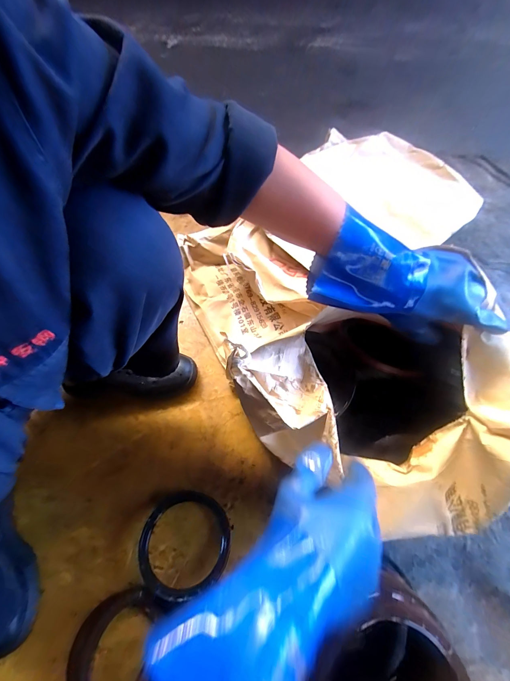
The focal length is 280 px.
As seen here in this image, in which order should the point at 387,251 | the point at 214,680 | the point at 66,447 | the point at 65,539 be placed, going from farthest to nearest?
the point at 66,447 > the point at 65,539 > the point at 387,251 > the point at 214,680

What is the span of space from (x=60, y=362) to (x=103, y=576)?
0.43 metres

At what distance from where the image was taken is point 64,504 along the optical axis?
0.50 metres

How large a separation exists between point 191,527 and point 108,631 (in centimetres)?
17.4

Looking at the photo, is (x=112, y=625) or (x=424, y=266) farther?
(x=112, y=625)

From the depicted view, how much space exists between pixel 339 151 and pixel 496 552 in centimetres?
101.3

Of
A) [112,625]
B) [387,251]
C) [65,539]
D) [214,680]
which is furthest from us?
[65,539]

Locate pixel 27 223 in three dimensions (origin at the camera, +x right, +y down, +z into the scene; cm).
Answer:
(-13.6, -7.0, 16.9)

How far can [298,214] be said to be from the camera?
0.29m

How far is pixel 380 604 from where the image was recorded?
349mm

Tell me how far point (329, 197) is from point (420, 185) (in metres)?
0.77

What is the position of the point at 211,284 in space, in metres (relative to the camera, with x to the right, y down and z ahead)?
(-0.105, -0.136, 0.680)

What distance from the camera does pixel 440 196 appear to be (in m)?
0.83

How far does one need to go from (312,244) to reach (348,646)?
0.59 meters

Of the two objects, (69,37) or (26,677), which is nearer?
(69,37)

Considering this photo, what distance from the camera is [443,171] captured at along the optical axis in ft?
2.60

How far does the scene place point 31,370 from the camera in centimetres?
21.5

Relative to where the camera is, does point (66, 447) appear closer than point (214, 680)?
No

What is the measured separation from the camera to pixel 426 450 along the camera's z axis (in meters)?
0.39

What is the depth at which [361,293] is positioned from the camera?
321 mm

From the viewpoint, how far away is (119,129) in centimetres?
18.3

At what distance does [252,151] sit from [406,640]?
2.347 ft

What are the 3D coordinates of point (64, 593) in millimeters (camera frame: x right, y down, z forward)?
(-300, 399, 442)
